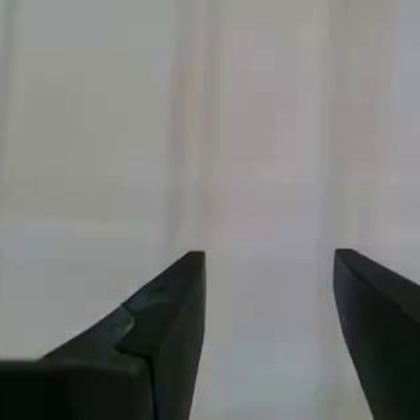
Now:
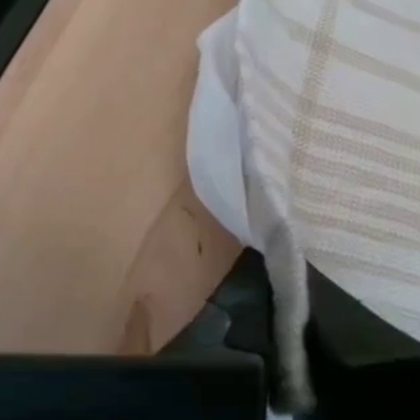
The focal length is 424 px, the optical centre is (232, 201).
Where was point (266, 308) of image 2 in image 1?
on the gripper
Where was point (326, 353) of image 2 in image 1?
on the gripper
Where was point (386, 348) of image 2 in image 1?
on the gripper
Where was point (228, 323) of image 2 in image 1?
on the gripper
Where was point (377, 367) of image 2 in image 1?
on the gripper
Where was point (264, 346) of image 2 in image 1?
on the gripper
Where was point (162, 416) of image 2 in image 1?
on the gripper
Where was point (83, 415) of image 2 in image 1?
on the gripper
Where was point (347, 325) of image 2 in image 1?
on the gripper
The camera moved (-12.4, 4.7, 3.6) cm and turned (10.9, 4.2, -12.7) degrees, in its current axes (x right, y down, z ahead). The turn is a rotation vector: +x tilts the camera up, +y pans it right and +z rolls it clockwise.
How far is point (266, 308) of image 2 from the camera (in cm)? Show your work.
Match in image 1: it moves with the camera, so can't triangulate
Depth ≈ 7.4 cm
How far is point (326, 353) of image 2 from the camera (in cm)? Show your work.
Match in image 1: it moves with the camera, so can't triangulate
Depth ≈ 6.5 cm
